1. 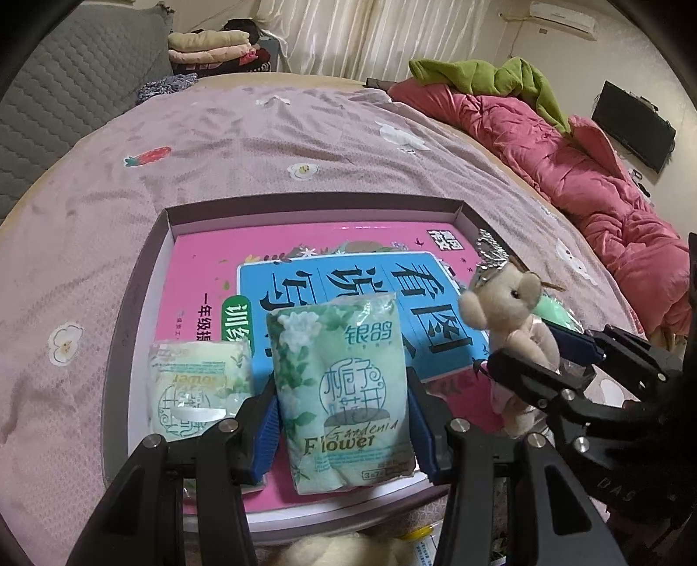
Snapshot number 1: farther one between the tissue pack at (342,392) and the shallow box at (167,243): the shallow box
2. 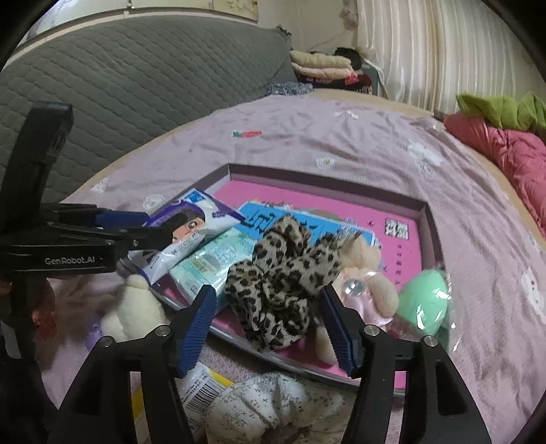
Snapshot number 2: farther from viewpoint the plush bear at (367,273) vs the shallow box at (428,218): the shallow box
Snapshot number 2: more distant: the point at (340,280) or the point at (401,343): the point at (340,280)
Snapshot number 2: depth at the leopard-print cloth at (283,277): 12.3 centimeters
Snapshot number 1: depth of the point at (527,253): 28.4 centimeters
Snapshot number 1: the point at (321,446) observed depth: 8.5 centimeters
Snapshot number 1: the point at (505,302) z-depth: 11.7 centimeters
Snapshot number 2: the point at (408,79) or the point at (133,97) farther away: the point at (408,79)
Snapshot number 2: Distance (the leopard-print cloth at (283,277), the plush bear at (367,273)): 6.7 centimeters
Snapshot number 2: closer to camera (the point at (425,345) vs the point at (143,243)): the point at (425,345)
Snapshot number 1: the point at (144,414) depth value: 9.7 centimeters
